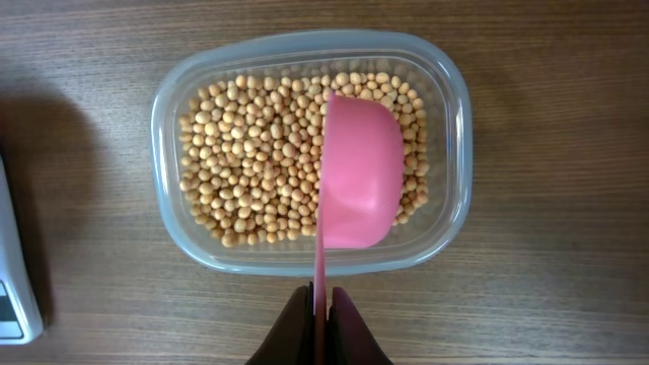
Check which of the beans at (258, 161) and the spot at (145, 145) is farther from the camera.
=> The spot at (145, 145).
